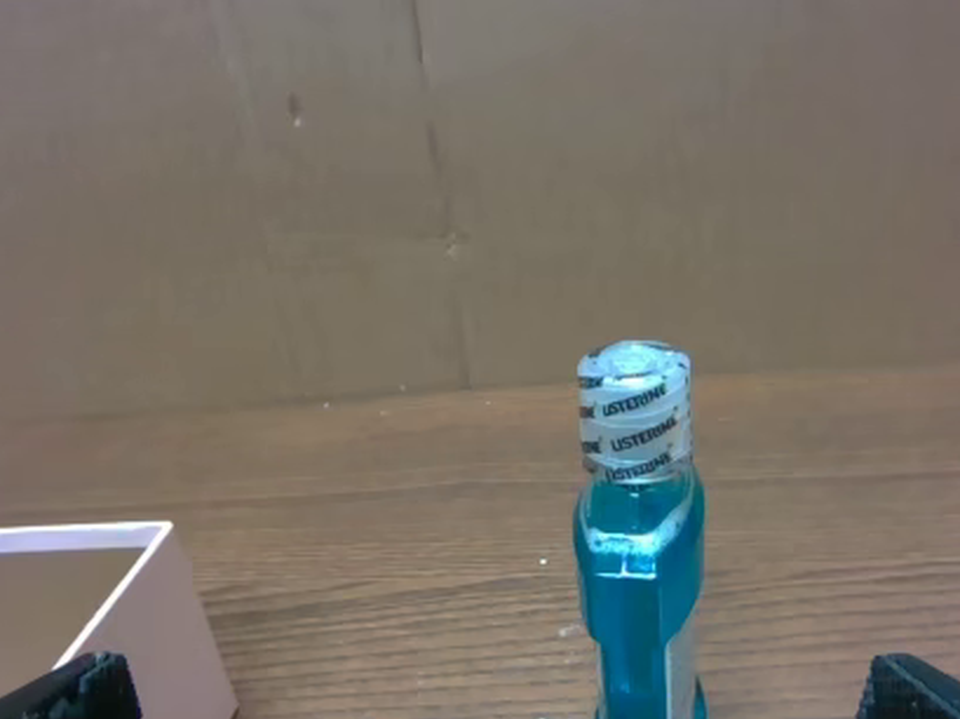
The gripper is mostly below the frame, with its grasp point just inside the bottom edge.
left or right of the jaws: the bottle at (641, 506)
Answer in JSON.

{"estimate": "right"}

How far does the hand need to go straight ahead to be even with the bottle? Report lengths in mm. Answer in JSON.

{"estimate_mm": 110}

